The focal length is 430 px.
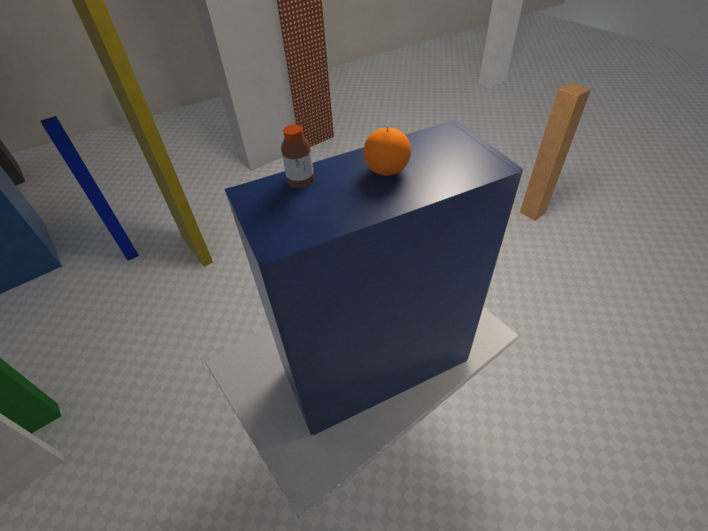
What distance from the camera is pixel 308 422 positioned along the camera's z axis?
100.6cm

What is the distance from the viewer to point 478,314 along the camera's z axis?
40.06 inches

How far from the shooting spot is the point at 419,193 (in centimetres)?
69.6

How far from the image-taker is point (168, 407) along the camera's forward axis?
6.029 feet

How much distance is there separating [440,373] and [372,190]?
2.110 ft

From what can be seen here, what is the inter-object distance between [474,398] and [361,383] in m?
1.00

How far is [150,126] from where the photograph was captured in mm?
1791

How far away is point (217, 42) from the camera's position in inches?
94.61

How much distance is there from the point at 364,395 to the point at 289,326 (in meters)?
0.40

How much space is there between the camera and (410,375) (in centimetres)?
107.7

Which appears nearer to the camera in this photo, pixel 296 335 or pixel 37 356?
pixel 296 335

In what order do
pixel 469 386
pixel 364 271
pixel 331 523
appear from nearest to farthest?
1. pixel 364 271
2. pixel 331 523
3. pixel 469 386

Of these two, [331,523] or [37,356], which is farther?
[37,356]

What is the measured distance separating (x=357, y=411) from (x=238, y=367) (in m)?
0.36

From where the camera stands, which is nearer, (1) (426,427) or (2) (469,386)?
(1) (426,427)

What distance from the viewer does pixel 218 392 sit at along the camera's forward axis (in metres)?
1.88

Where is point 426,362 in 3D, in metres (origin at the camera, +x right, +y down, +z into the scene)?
(0.181, 0.243, 1.066)

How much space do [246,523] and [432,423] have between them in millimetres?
788

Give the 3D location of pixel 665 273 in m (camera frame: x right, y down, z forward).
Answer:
(1.623, 0.044, 2.218)

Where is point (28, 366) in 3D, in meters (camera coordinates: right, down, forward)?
(-1.536, 0.479, 2.009)

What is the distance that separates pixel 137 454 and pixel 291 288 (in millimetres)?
1485

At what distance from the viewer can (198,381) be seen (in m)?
1.92

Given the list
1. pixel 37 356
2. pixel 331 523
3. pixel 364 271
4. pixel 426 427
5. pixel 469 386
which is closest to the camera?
pixel 364 271
